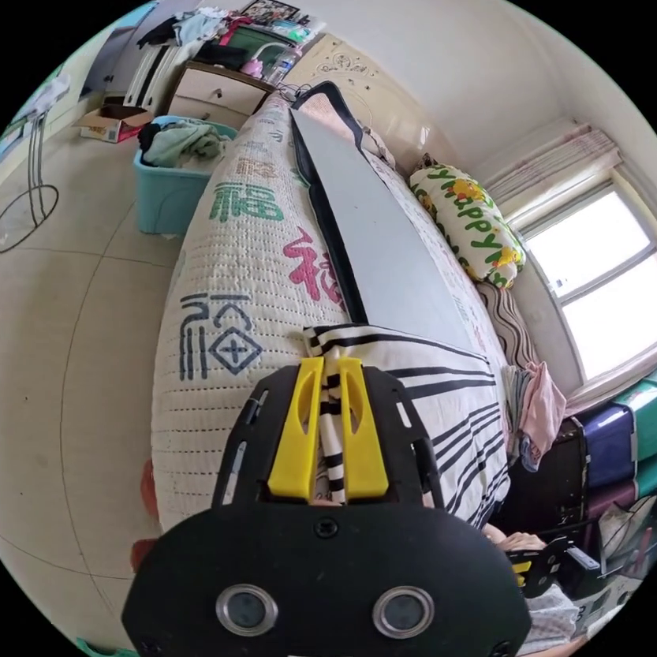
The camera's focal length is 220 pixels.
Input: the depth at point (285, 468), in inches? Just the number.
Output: 2.4
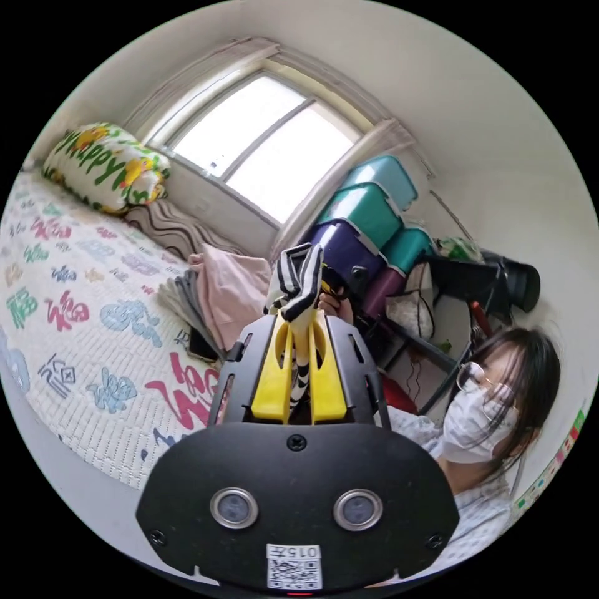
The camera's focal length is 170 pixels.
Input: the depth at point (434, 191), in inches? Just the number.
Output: 54.1
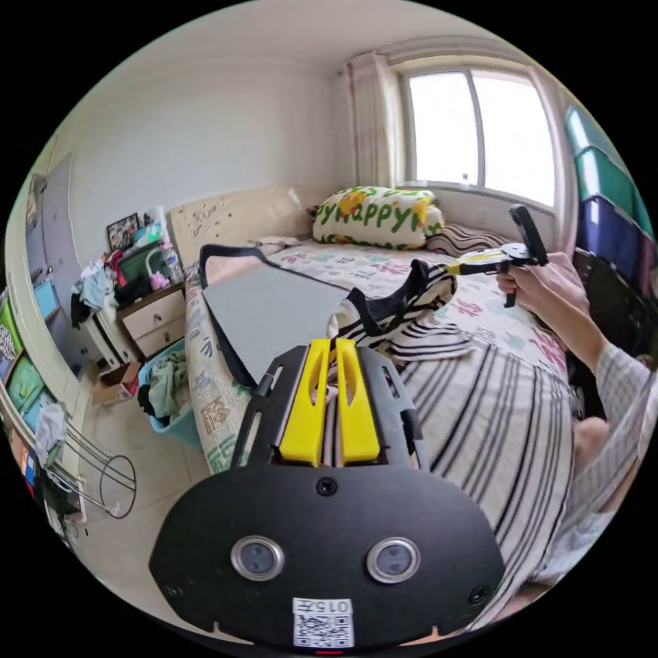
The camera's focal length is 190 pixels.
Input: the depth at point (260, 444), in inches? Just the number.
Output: 2.4
